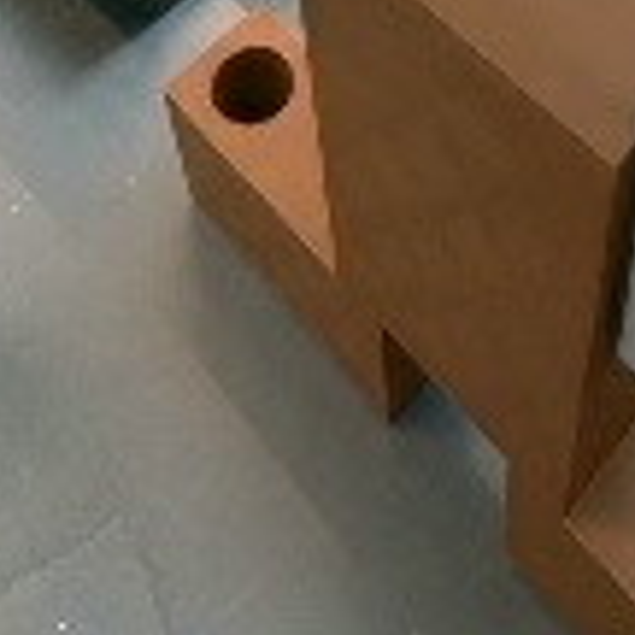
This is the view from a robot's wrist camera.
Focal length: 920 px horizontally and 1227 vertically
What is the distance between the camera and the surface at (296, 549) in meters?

0.196

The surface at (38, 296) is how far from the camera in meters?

0.233

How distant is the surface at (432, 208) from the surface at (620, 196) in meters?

0.039

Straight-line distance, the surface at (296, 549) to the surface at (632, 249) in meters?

0.102

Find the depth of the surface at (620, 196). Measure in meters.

0.106

